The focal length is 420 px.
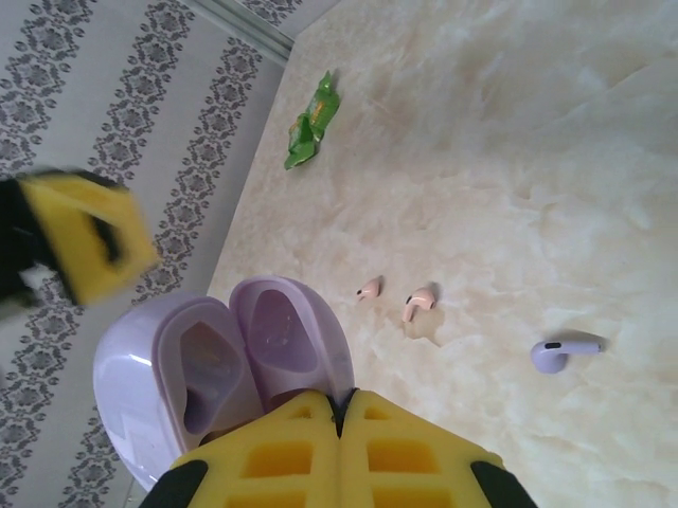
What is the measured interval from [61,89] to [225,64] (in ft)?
0.881

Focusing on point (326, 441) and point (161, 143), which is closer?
point (326, 441)

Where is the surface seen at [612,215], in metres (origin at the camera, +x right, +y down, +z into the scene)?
(0.142, -0.022, 0.214)

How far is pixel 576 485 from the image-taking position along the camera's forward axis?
190 millimetres

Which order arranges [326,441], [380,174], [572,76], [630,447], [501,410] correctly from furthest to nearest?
[380,174] → [572,76] → [501,410] → [630,447] → [326,441]

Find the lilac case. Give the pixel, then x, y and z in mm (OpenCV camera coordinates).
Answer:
(213, 370), at (-27, 24, 90)

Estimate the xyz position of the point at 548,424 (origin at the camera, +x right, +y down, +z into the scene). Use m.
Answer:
(0.105, 0.084, 0.208)

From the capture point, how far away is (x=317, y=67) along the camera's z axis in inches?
24.85

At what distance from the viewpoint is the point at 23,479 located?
25.81 inches

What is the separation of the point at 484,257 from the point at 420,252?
6.1 centimetres

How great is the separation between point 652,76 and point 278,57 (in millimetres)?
706

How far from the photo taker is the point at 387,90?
438 millimetres

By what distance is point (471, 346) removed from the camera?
0.259m

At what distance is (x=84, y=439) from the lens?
2.286 feet

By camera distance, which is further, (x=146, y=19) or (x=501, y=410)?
(x=146, y=19)

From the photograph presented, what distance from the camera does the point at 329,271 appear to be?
0.422 meters

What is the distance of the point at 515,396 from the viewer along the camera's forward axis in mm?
227
